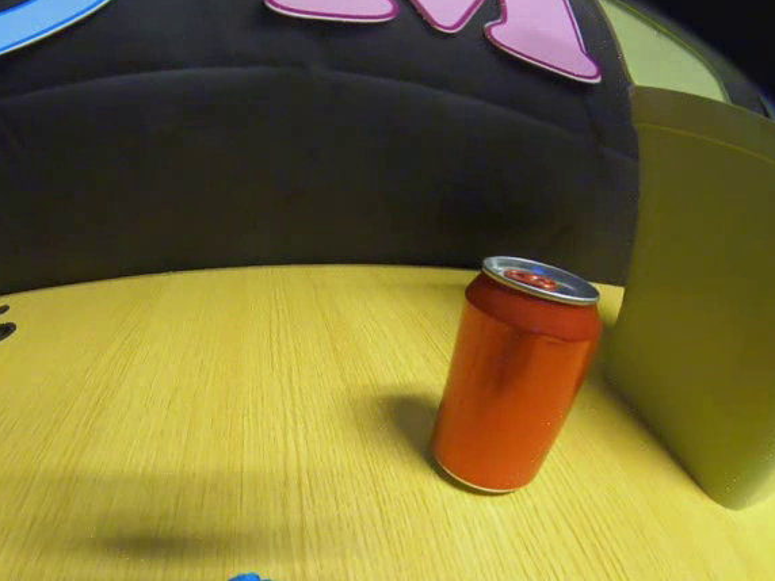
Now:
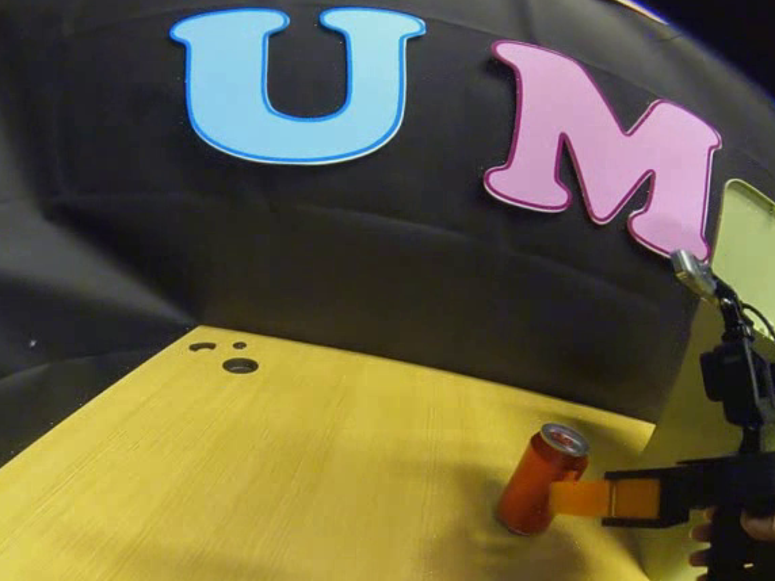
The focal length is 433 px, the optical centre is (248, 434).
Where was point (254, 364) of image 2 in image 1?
[10, 328]
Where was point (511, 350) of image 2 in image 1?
[371, 213]
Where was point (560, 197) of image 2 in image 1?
[381, 5]
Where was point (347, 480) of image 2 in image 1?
[135, 473]
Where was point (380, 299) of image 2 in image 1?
[155, 187]
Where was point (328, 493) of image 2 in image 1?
[99, 512]
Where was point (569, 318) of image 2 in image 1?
[443, 153]
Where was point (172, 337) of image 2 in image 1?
out of view
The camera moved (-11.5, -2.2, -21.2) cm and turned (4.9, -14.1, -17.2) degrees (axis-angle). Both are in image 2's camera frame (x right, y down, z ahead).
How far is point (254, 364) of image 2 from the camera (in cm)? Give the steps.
In image 1: (10, 328)
Lens distortion: too large to triangulate
Estimated depth ≈ 68.2 cm
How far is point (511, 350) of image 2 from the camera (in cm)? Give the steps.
In image 1: (371, 213)
Lens distortion: too large to triangulate
Estimated depth ≈ 56.8 cm
